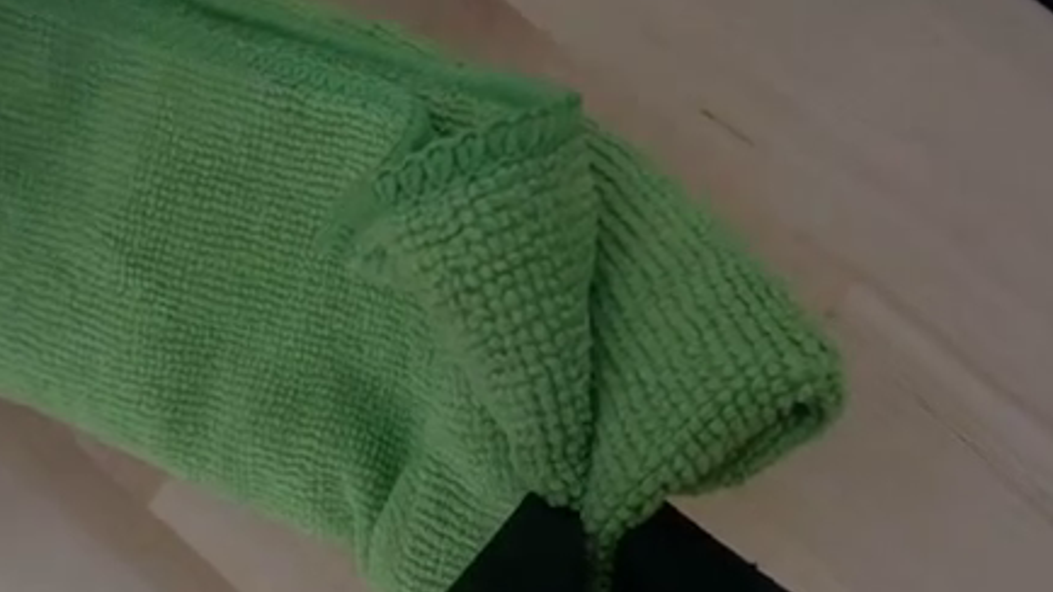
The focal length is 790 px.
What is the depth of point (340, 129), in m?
0.136
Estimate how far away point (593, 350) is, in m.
0.109
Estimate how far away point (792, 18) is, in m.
0.152
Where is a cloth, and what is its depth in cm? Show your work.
Position in the image: (231, 277)
Edge pixels: (184, 477), (412, 43)
Size in the image = √((412 − 184)² + (477 − 43)²) = 490 px
Real size ≈ 9.3 cm
Distance from the camera = focal length × real size ÷ size in the image = 790 × 9.3 ÷ 490 = 15.0 cm
